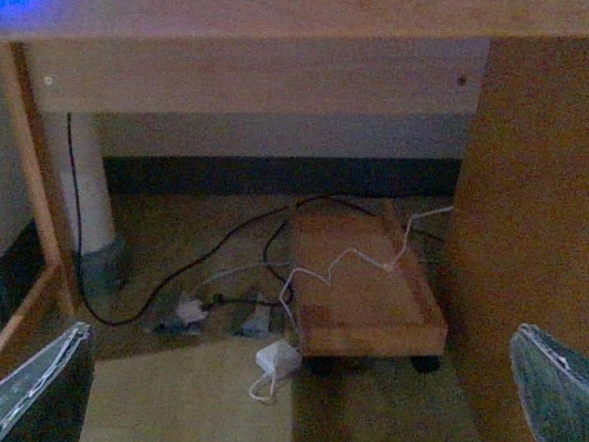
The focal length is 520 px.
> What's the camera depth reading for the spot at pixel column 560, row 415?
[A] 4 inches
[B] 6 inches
A
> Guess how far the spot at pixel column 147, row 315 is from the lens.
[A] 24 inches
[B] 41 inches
B
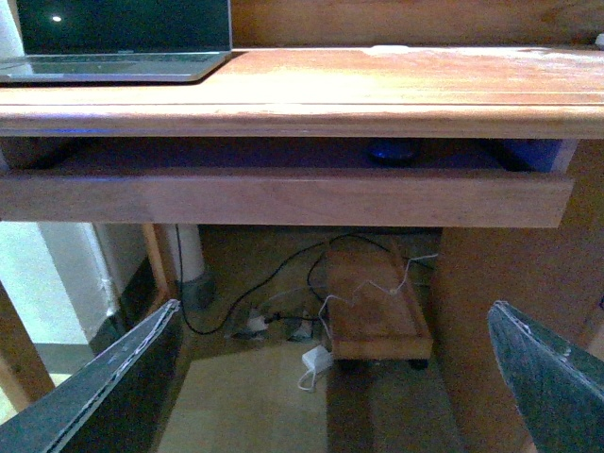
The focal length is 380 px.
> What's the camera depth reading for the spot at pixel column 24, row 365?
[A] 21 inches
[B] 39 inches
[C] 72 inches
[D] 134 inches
A
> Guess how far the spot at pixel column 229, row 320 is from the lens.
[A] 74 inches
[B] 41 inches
B
